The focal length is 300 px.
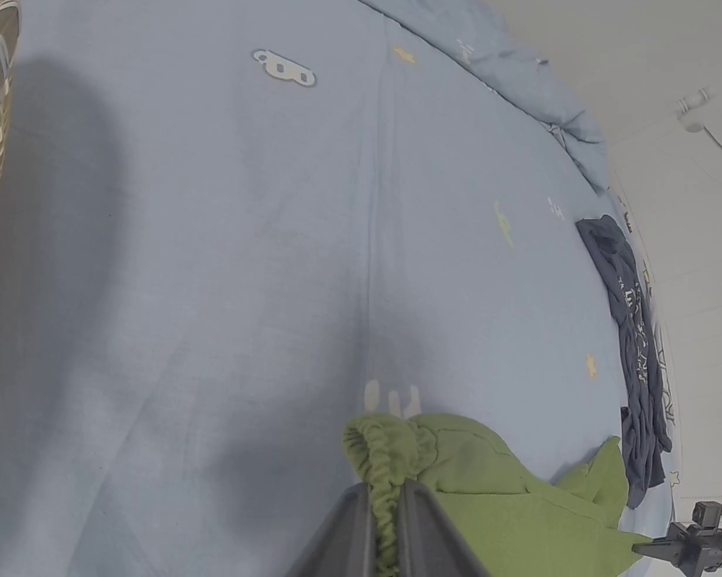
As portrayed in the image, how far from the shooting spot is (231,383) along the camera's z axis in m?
0.12

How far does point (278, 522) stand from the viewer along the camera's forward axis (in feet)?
0.34

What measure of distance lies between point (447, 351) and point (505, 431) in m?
0.08

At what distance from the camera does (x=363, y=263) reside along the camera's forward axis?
0.18 metres

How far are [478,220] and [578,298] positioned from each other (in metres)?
0.22

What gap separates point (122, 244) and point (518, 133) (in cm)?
54.2

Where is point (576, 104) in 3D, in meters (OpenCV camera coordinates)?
(0.496, -0.462, 0.570)

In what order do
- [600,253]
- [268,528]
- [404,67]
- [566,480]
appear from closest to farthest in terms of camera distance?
[268,528], [566,480], [404,67], [600,253]

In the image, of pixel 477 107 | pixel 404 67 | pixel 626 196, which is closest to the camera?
pixel 404 67

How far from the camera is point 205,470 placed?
3.96 inches

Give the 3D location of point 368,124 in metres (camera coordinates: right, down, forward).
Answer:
(0.004, -0.131, 0.230)

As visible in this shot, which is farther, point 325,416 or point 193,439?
point 325,416

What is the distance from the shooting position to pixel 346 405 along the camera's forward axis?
5.56 inches

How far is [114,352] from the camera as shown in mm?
100

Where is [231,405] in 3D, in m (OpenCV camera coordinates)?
(-0.055, 0.047, 0.116)

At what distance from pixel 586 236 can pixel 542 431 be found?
38.9 centimetres

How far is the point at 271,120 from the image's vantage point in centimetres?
18.2

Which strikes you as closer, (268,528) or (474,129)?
(268,528)

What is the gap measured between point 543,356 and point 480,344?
0.327ft

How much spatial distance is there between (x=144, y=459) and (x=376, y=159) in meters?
0.22

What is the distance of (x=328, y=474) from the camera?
12.4cm

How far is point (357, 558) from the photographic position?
0.05m

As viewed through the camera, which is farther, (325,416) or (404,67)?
(404,67)
